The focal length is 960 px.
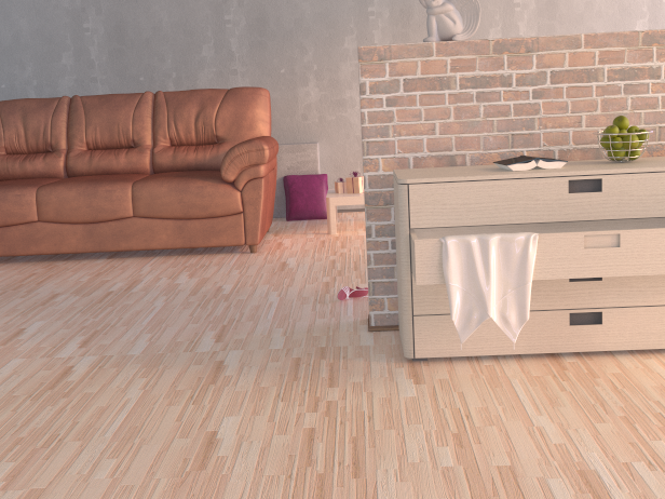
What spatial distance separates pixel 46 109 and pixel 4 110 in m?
0.28

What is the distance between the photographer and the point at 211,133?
612cm

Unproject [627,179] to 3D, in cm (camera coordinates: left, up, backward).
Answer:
(-93, 22, -306)

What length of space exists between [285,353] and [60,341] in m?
0.94

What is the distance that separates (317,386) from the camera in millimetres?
2979

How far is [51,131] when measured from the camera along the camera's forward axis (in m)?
6.15

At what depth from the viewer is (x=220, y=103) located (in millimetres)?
6149

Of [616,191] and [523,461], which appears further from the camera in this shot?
[616,191]

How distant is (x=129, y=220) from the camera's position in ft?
18.1

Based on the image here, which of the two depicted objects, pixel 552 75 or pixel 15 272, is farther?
pixel 15 272

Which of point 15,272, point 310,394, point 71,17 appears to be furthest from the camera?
point 71,17

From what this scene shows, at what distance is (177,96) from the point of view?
6.20 meters

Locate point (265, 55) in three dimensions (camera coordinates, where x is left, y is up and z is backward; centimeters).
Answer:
(50, 143, -705)

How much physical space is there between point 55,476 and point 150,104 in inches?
164

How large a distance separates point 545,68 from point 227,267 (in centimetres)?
227

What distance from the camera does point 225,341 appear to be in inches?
141

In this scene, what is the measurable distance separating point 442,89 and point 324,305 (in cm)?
112

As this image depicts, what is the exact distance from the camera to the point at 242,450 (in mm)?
2464

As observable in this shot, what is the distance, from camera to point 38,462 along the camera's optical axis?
96.3 inches

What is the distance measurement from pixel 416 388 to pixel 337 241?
2968 millimetres

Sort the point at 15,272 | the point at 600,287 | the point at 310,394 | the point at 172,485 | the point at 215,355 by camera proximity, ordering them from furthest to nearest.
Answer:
the point at 15,272, the point at 215,355, the point at 600,287, the point at 310,394, the point at 172,485

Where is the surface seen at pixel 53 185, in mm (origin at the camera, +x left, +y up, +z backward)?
(1628, 374, -5551)

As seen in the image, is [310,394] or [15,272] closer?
[310,394]
